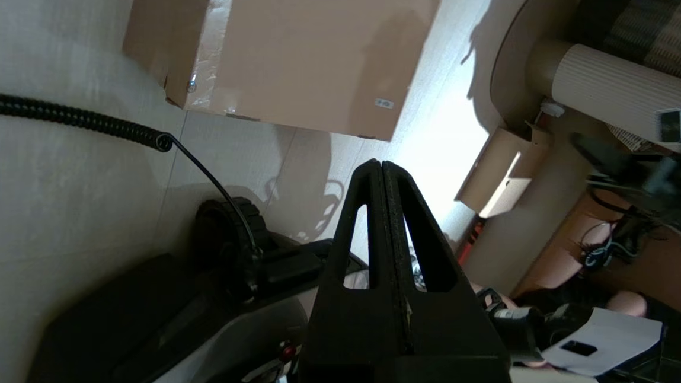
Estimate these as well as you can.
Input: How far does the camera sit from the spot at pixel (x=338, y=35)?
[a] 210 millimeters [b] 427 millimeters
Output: [b] 427 millimeters
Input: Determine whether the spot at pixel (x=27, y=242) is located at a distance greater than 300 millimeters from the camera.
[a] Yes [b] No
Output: [a] Yes
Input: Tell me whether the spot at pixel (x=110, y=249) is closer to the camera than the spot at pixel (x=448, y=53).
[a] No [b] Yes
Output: [b] Yes
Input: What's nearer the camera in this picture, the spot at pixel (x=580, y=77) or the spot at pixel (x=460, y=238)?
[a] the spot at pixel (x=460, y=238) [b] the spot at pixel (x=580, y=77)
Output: [b] the spot at pixel (x=580, y=77)
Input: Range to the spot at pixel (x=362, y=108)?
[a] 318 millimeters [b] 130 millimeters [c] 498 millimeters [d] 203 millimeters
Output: [c] 498 millimeters
